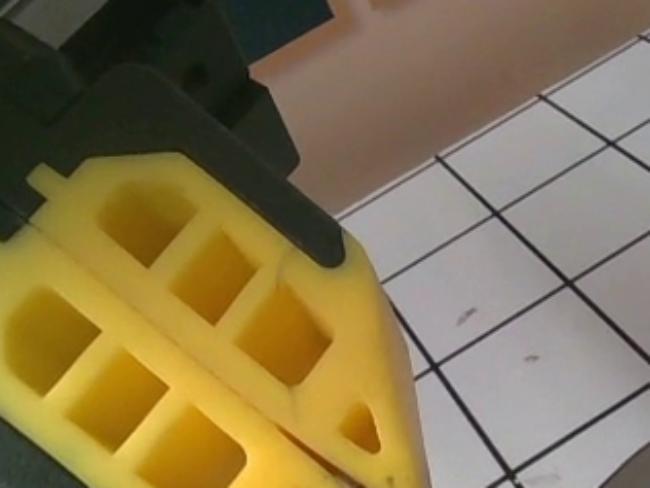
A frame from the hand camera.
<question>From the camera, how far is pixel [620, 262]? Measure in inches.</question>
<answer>19.5 inches</answer>
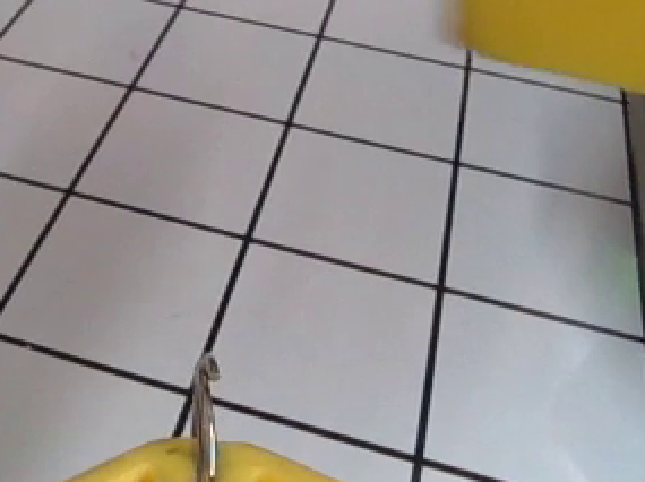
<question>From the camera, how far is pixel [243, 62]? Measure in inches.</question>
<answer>22.7 inches</answer>
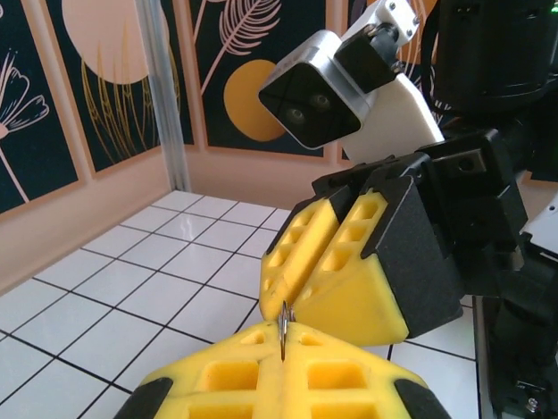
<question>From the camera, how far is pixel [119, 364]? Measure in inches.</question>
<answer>17.5 inches</answer>
